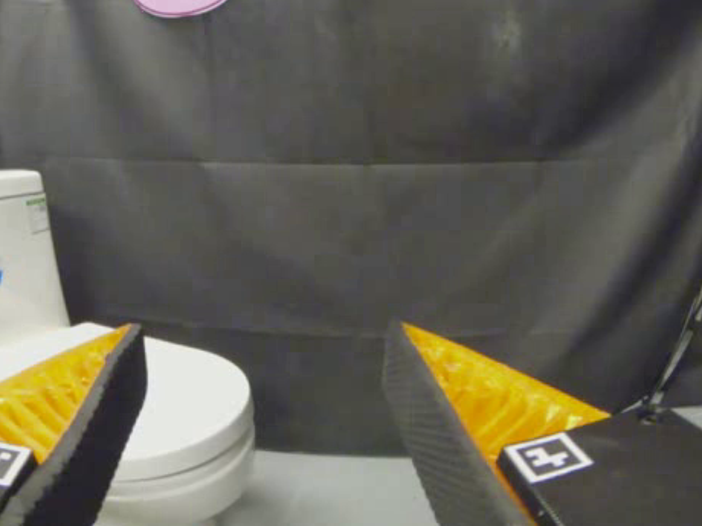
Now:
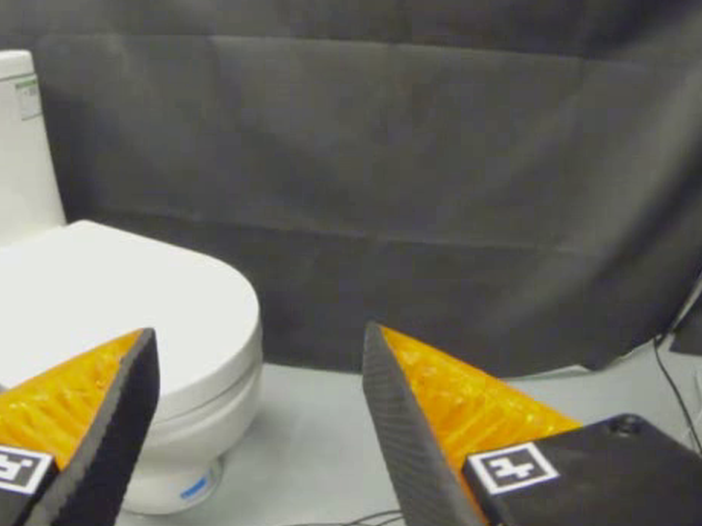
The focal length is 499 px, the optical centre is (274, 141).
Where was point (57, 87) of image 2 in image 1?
[62, 205]
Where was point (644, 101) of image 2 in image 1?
[602, 190]
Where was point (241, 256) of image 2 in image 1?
[233, 353]
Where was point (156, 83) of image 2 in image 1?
[152, 201]
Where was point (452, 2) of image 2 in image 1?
[416, 120]
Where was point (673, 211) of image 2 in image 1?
[642, 286]
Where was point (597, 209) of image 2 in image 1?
[567, 294]
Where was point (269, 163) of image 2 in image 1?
[257, 274]
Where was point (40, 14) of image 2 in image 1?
[44, 136]
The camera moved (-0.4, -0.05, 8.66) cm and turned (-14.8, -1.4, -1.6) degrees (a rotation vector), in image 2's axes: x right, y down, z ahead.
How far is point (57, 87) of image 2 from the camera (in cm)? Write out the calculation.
Same point in image 1: (62, 205)
Lens distortion: too large to triangulate
Depth by eye ~ 89.5 cm
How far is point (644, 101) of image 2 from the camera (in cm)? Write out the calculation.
Same point in image 1: (602, 190)
Lens distortion: too large to triangulate
Depth by eye ~ 65.6 cm
